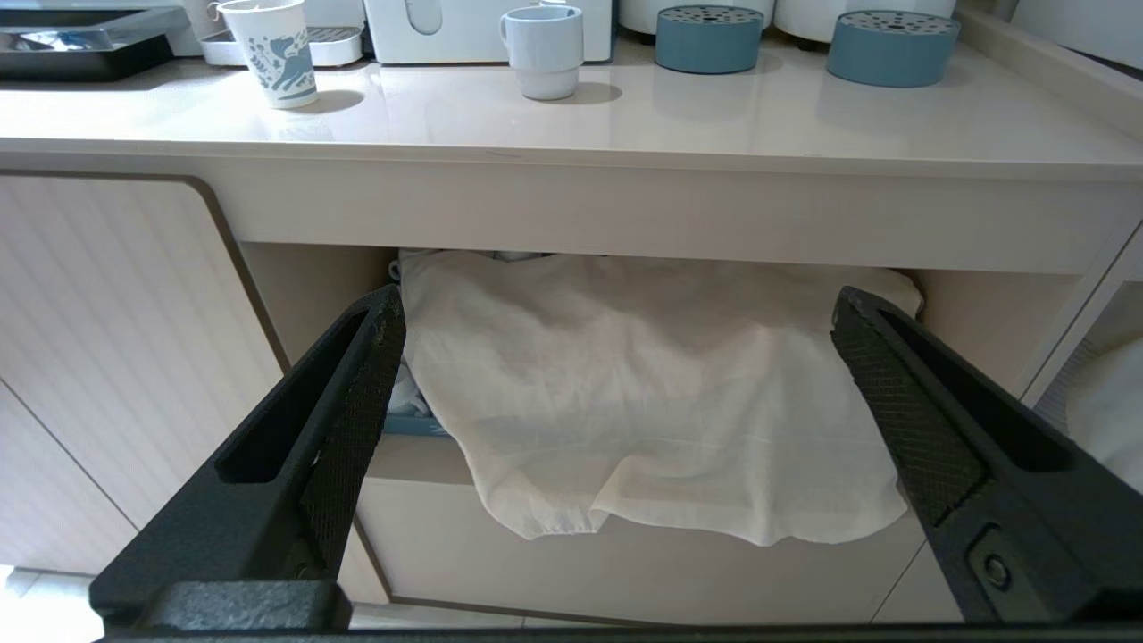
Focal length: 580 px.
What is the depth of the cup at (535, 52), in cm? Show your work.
Actual span ≈ 7.2 cm
Edges: (508, 52), (583, 52)
Span in the image = 583 − 508 = 75 px
Distance from the camera = focal length × actual span / span in the image = 580 × 7.2 / 75 = 55.7 cm
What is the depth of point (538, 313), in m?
0.803
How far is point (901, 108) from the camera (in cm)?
54.7
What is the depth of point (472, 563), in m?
0.934
